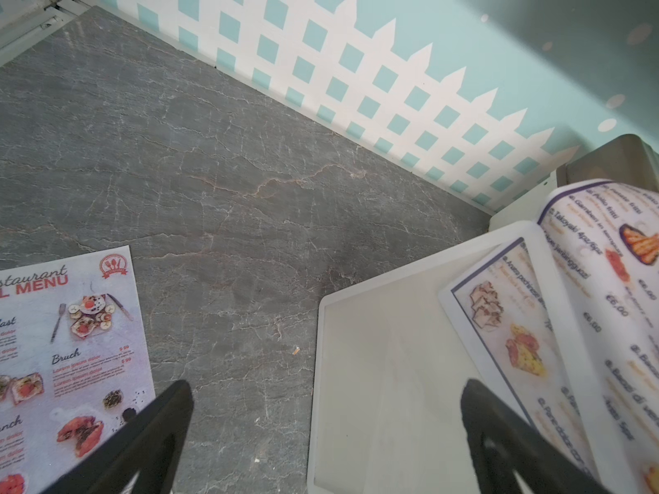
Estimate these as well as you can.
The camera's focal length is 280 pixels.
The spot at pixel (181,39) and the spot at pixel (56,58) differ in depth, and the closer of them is the spot at pixel (56,58).
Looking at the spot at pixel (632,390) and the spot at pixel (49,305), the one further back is the spot at pixel (49,305).
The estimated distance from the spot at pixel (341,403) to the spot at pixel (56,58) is 47.9 cm.
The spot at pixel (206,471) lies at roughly 22.4 cm from the camera.
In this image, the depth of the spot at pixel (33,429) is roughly 19.4 cm.
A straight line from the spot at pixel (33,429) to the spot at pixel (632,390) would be 35.7 cm long.
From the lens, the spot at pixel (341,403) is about 25.7 cm away.
